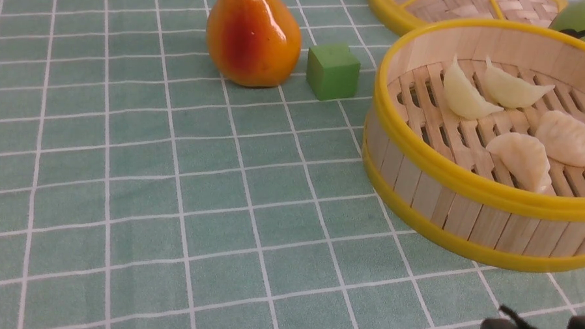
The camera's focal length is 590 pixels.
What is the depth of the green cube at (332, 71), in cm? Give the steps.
Actual span ≈ 4.8 cm
Edges: (306, 74), (360, 69)
Apparent span = √((360 - 306)² + (74 - 69)²) = 54 px
Distance = focal length · actual span / apparent span = 590 · 4.8 / 54 = 52.4 cm
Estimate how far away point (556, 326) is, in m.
0.37
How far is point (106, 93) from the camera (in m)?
0.49
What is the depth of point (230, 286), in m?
0.37
